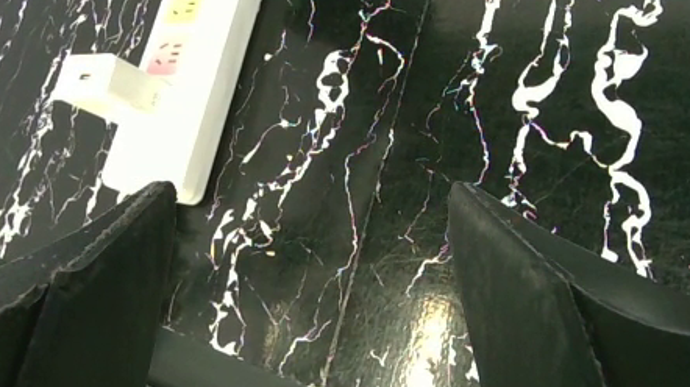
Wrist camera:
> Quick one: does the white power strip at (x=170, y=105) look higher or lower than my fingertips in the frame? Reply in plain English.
The white power strip at (x=170, y=105) is higher in the frame.
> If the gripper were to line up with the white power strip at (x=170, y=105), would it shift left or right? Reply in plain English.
Relative to the end effector, the white power strip at (x=170, y=105) falls on the left.
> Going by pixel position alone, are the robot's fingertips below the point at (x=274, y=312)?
No.
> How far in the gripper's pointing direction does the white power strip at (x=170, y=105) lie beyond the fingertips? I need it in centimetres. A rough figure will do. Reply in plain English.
Along the gripper's pointing direction, the white power strip at (x=170, y=105) lies ahead of the fingertips by 20 cm.
